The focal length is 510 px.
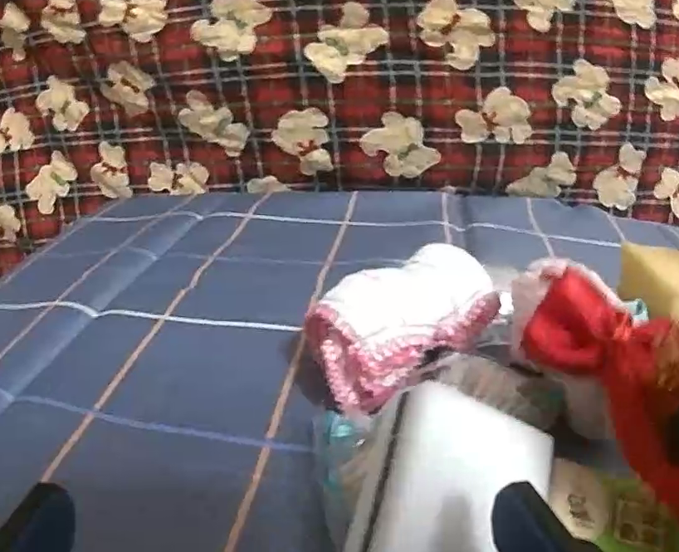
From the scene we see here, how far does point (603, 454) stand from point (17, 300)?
0.389 m

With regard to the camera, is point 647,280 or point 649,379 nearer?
point 649,379

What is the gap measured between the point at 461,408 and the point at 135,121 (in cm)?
51.0

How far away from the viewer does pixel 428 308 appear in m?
0.231

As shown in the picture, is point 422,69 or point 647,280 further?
point 422,69

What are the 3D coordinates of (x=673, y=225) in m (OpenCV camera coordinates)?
(0.396, -0.073, 0.506)

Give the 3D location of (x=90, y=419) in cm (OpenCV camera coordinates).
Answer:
(-11.9, 6.7, 21.6)

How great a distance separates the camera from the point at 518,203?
0.492m

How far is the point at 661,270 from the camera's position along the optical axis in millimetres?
238

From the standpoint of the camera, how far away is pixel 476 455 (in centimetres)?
13.2

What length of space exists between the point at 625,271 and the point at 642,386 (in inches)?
6.14

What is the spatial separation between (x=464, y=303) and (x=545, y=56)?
0.329m

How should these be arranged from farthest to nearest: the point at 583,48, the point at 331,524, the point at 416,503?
the point at 583,48
the point at 331,524
the point at 416,503

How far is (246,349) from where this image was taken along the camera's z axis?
0.272 metres

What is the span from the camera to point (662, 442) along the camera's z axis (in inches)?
4.79

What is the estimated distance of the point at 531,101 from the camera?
0.457 meters

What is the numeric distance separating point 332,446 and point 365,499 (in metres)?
0.039

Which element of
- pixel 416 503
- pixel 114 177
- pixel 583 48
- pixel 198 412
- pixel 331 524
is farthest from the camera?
pixel 114 177

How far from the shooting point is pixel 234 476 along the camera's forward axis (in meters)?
0.189

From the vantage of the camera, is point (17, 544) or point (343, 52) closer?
point (17, 544)

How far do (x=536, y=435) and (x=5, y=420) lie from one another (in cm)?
24.2

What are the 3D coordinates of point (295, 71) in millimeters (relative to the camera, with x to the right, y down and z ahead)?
(-38, -198, 462)

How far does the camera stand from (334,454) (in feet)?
0.541
